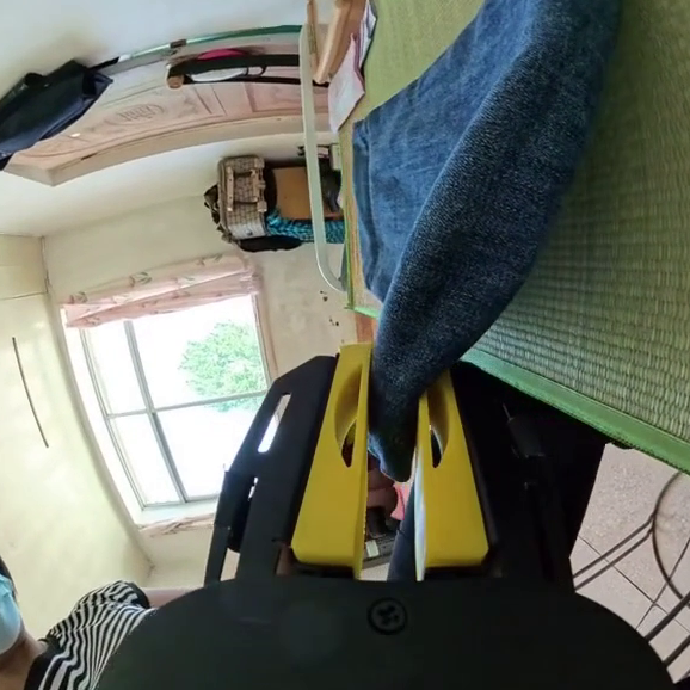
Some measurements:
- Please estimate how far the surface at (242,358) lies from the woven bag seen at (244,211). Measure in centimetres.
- 205 centimetres
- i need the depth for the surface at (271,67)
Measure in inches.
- 53 inches
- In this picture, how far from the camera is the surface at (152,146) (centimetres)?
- 228 centimetres
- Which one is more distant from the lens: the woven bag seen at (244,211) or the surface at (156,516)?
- The surface at (156,516)
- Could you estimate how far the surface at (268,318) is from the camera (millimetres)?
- 4202 millimetres
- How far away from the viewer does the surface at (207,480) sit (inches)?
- 188 inches
